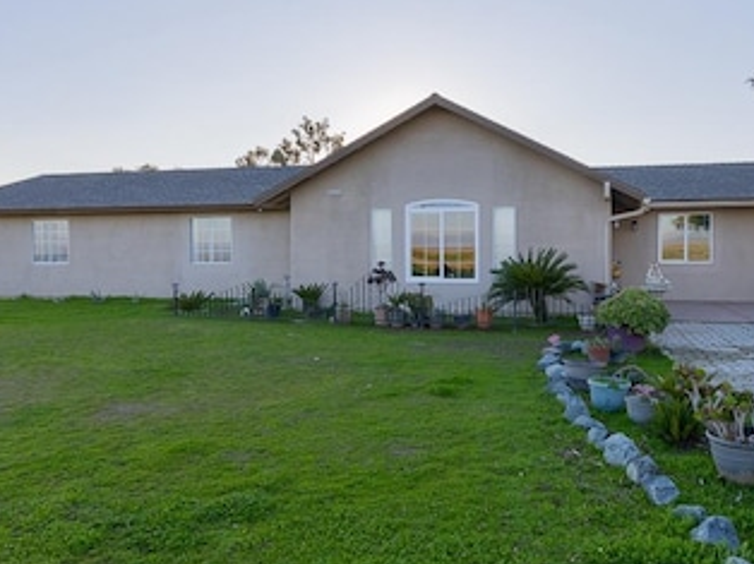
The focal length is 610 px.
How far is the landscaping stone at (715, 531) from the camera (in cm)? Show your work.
Edges: (690, 530), (740, 545)
Physical span ≈ 27.5 cm
Apparent span = sqrt((740 - 690)^2 + (545 - 530)^2) = 52 px
Distance from the camera = focal length * physical span / apparent span = 610 * 27.5 / 52 = 322.6 cm
